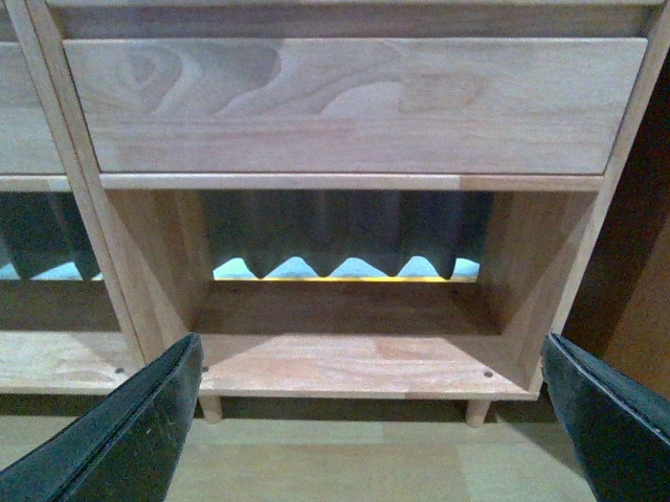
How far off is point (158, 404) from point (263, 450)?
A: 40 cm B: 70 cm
B
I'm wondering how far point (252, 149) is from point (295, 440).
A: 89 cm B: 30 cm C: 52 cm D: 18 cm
C
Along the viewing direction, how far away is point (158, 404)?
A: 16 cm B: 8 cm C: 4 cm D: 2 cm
B
